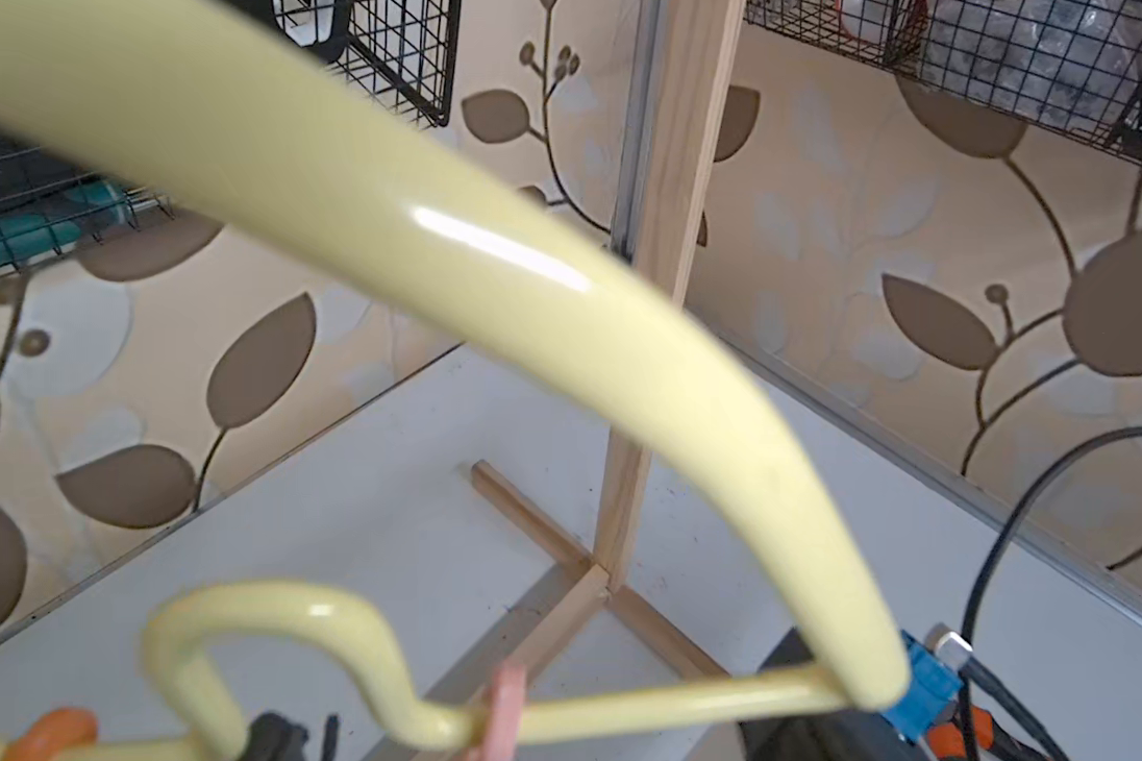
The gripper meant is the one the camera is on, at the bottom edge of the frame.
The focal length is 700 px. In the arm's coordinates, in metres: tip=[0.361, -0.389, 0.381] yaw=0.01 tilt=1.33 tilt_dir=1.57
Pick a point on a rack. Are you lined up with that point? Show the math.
Rack: pixel (1063, 49)
Where the gripper would land if lowered straight down: (551, 747)
Error right in the picture ~ 0.246 m
Error up in the picture ~ 0.305 m
Picture right, in the arm's axes = (cos(yaw), sin(yaw)) = (cos(0.01), sin(0.01)) = (1.000, 0.010)
Picture up, in the arm's axes = (-sin(yaw), cos(yaw)) = (-0.010, 1.000)
Move = error right * picture right + error up * picture up = 0.246 * (1.000, 0.010) + 0.305 * (-0.010, 1.000) = (0.243, 0.307) m
Target = tip + move = (0.361, -0.389) + (0.243, 0.307) = (0.604, -0.082) m
Length of the move = sqrt(0.243**2 + 0.307**2) = 0.392 m
Lined up (within 0.02 m)? 0.392 >= 0.02, so no
